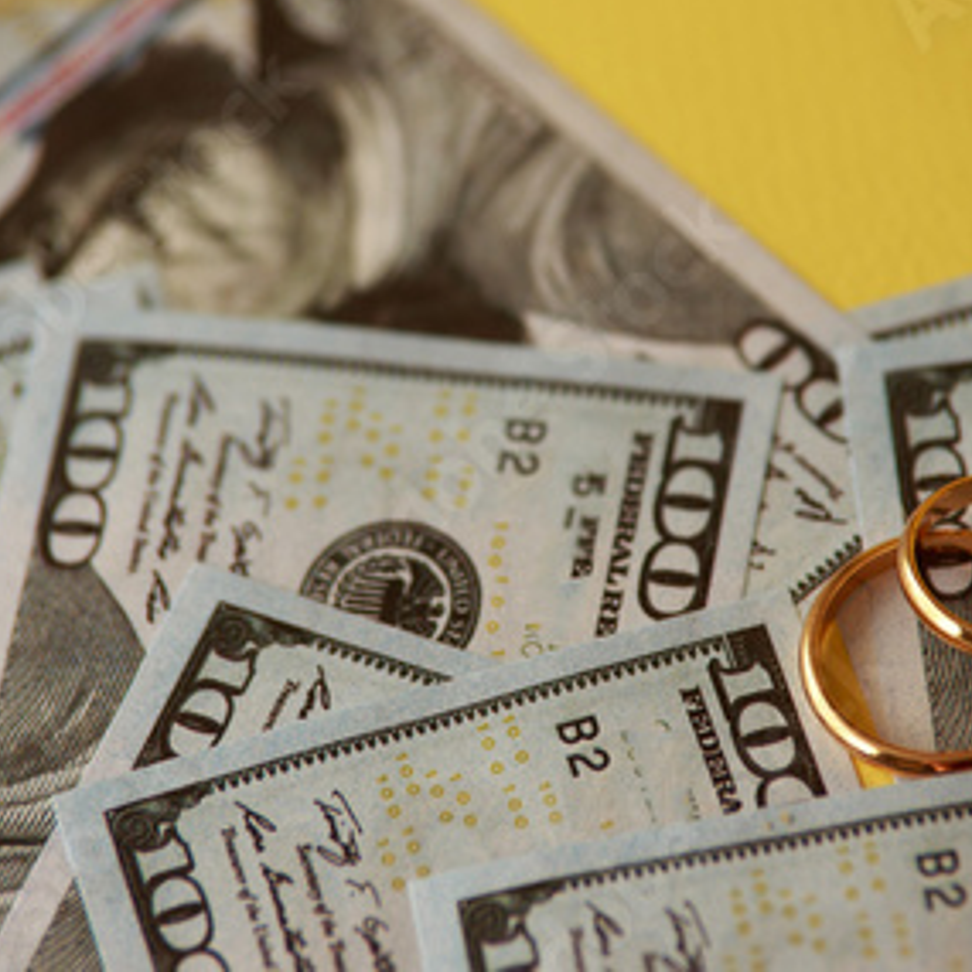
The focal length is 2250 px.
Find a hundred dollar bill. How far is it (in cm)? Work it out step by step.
Location: (397, 196)
Edge pixels: (83, 86), (833, 366)
Span in pixels = √((833 − 83)² + (366 − 86)²) = 801 px
True span ≈ 7.9 cm
Depth = focal length × true span / span in pixels = 2250 × 7.9 / 801 = 22.2 cm
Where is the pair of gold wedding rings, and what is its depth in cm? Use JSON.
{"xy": [966, 636], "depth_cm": 18.1}
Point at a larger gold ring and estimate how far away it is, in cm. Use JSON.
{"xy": [908, 755], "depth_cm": 18.1}
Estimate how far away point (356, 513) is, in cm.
20.1
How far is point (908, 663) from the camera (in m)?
0.188
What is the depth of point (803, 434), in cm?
20.1
